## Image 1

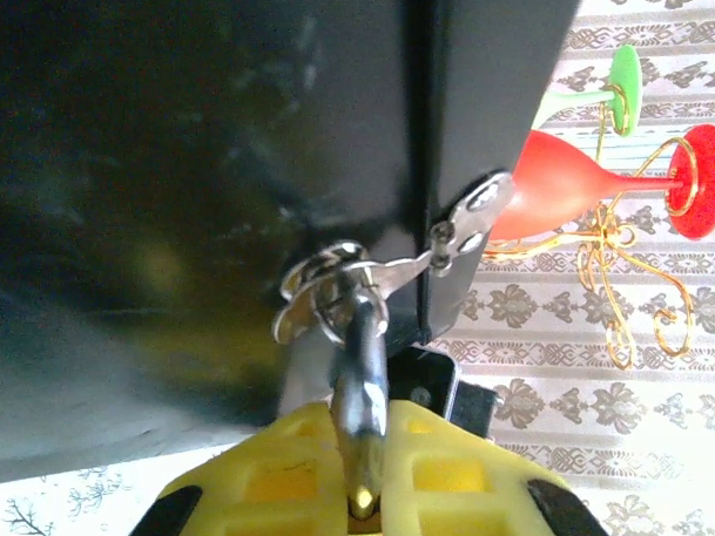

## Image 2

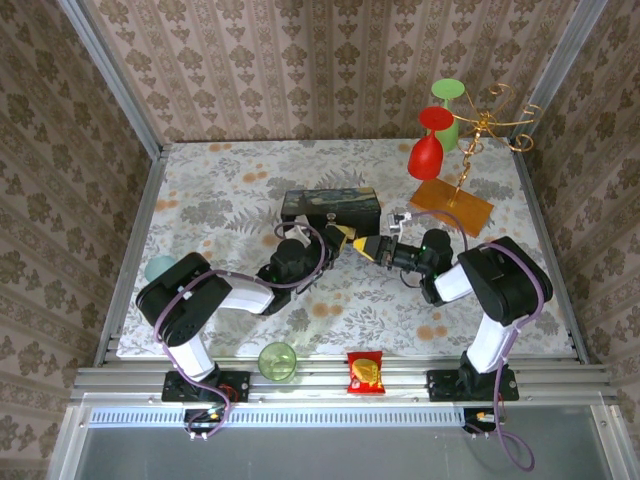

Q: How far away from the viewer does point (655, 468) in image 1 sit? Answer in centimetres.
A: 60.0 cm
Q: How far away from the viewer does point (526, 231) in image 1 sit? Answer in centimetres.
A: 31.4 cm
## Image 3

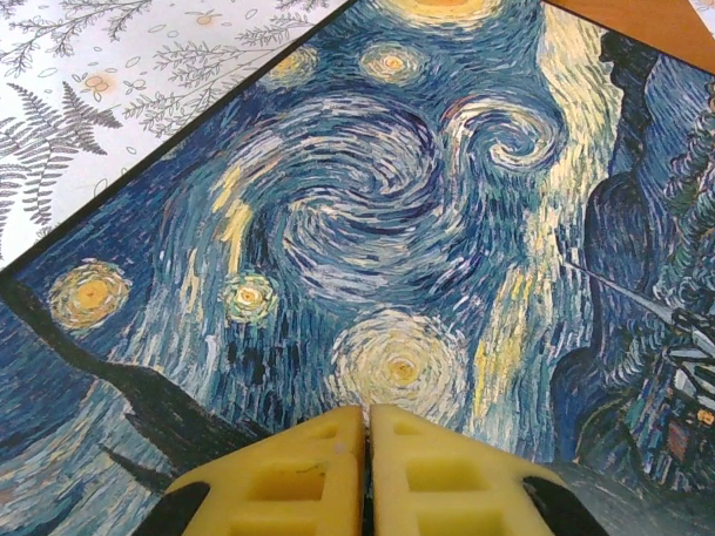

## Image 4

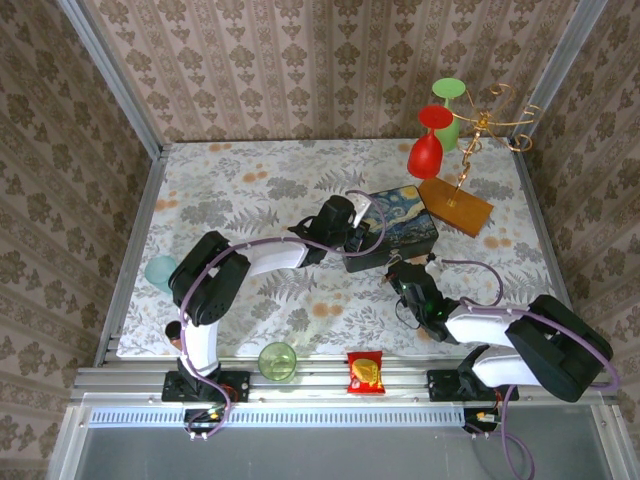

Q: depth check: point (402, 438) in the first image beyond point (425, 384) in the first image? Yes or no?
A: no
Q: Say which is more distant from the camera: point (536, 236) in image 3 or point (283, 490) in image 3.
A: point (536, 236) in image 3
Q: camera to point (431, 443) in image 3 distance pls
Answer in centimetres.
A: 7.5 cm
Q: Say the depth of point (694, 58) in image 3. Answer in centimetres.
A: 27.2 cm
